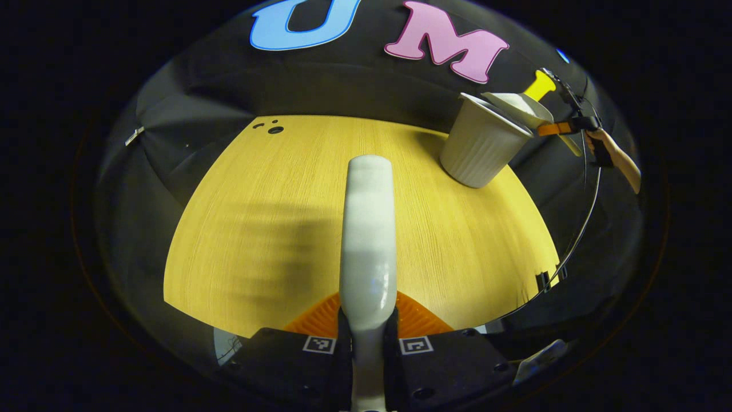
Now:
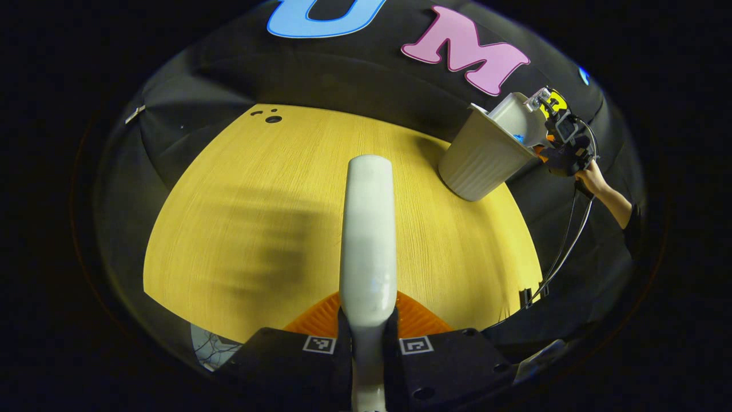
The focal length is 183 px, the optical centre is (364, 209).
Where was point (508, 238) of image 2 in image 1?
[518, 222]
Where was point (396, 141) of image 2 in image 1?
[396, 138]
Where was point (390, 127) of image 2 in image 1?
[389, 126]
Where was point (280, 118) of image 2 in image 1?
[282, 128]
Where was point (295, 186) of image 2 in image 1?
[303, 190]
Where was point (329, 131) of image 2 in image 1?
[330, 136]
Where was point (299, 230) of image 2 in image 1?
[308, 232]
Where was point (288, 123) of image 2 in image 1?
[290, 132]
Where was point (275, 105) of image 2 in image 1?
[275, 116]
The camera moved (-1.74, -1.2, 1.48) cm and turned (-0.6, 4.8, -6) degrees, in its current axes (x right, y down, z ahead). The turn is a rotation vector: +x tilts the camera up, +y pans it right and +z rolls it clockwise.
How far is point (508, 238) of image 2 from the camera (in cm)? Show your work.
Match in image 1: (518, 222)
Lens distortion: too large to triangulate
Depth by eye ≈ 43.0 cm
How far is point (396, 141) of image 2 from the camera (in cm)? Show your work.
Match in image 1: (396, 138)
Lens distortion: too large to triangulate
Depth by eye ≈ 54.2 cm
